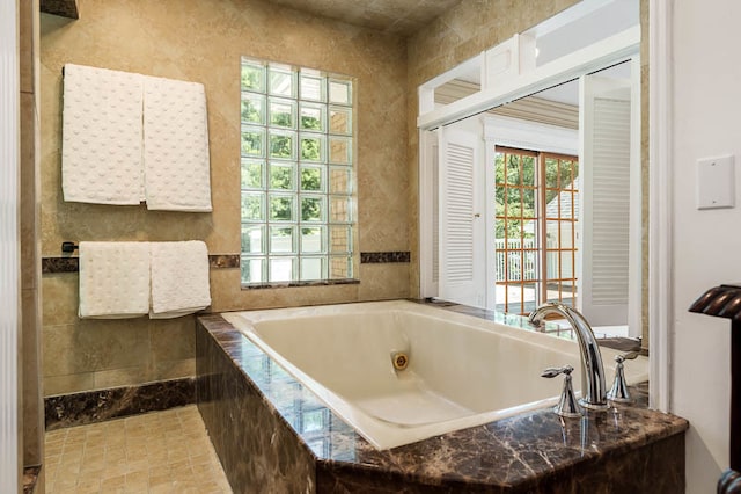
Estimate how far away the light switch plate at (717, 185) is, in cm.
100.2
